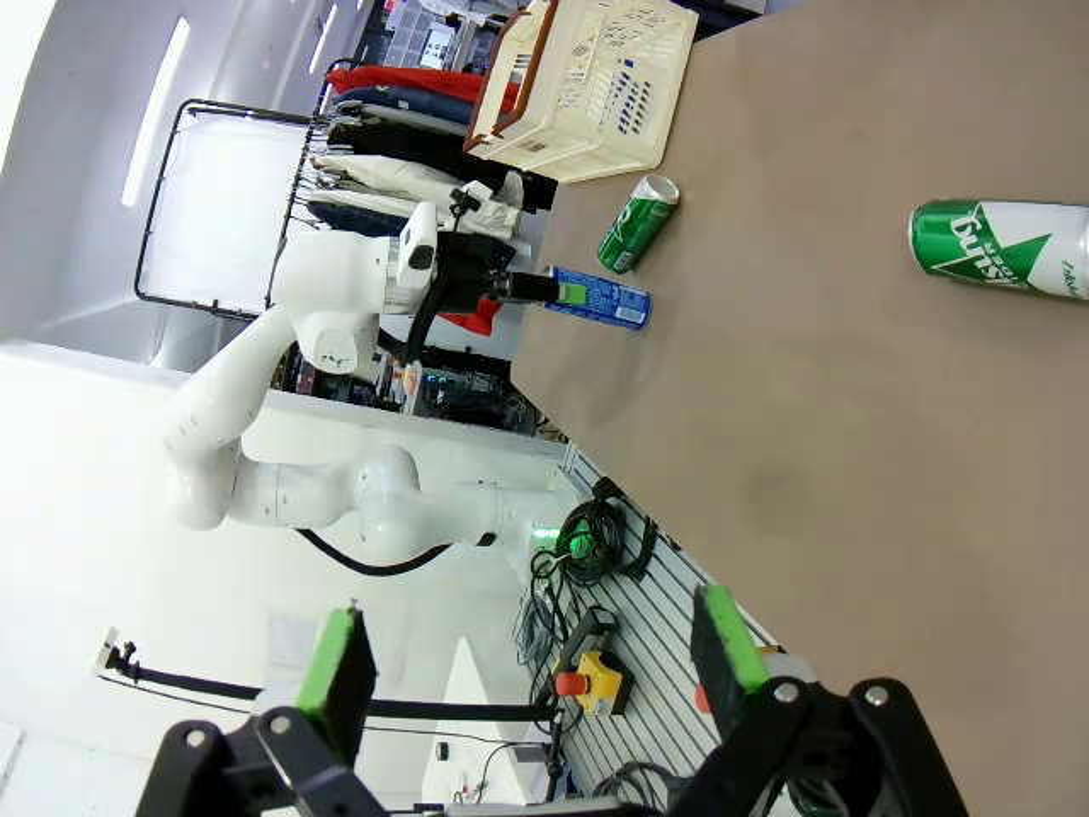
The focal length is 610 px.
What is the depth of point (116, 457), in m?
1.766
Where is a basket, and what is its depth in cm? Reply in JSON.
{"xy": [596, 67], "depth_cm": 69.3}
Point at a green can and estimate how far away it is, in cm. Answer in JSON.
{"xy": [655, 196], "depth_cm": 68.7}
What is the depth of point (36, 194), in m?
1.710
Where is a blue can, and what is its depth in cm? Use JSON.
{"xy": [587, 297], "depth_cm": 69.8}
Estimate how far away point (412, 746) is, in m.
2.270
